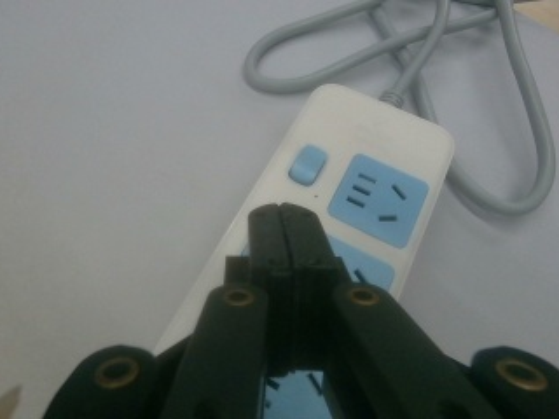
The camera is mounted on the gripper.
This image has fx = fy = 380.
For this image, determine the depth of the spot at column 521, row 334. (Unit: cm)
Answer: About 17.7 centimeters.
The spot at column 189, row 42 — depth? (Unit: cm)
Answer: Close to 23.0 centimeters.
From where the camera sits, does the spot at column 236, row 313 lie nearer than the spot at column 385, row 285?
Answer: Yes.
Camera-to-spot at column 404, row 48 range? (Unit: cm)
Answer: I'd estimate 23.1 centimeters.
